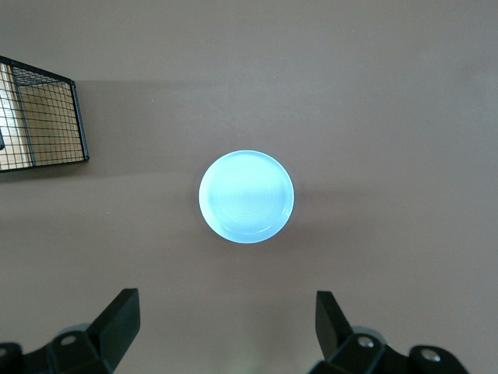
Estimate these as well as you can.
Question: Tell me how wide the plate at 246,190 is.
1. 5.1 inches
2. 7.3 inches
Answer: 2

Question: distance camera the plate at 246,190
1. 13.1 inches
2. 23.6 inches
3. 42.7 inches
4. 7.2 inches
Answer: 2

